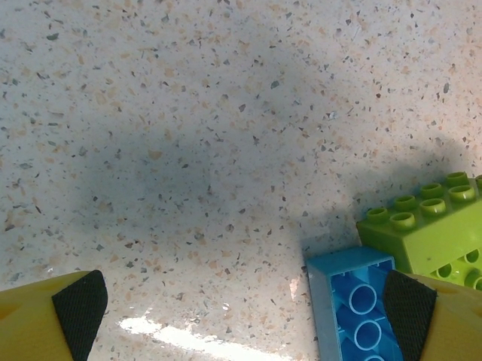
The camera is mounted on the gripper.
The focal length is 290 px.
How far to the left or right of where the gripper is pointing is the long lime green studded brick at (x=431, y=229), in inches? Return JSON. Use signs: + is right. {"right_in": 2.9}
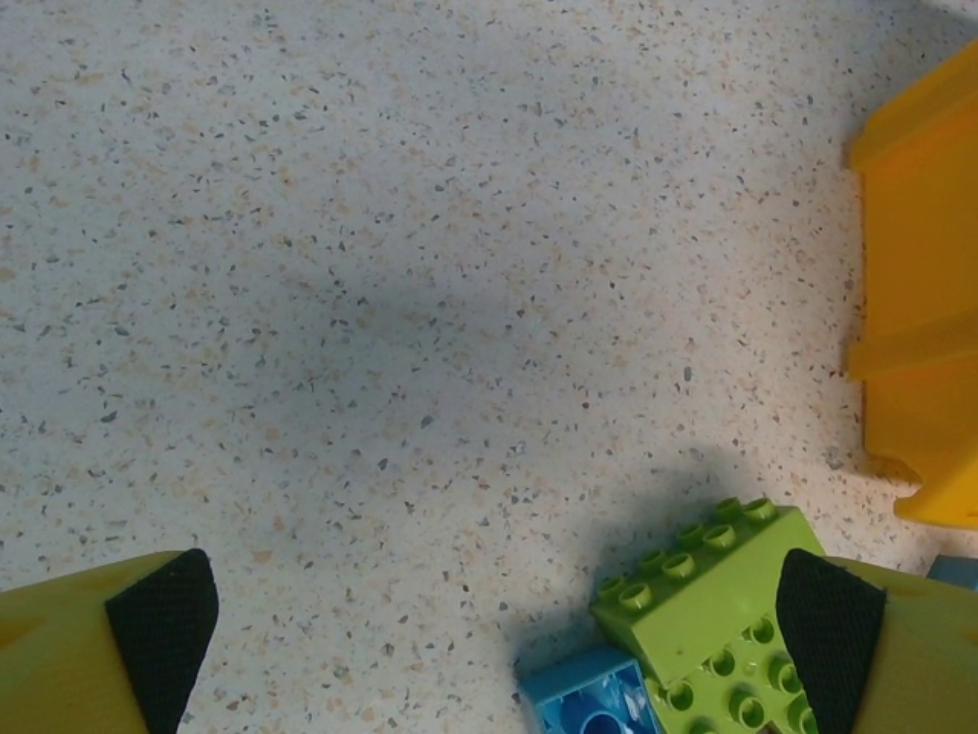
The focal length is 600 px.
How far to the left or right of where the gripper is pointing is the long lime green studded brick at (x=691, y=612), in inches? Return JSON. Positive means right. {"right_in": 2.1}
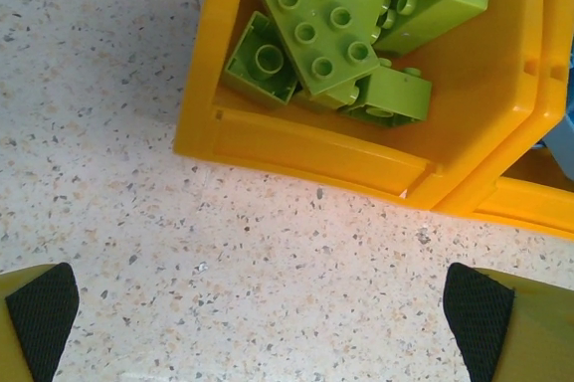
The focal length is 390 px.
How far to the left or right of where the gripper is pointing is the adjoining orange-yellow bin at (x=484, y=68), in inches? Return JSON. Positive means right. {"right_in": 3.4}
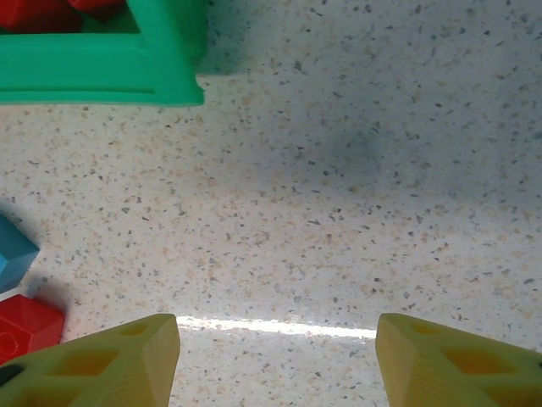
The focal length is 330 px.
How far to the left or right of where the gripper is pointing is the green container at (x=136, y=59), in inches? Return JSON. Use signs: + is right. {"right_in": -1.9}
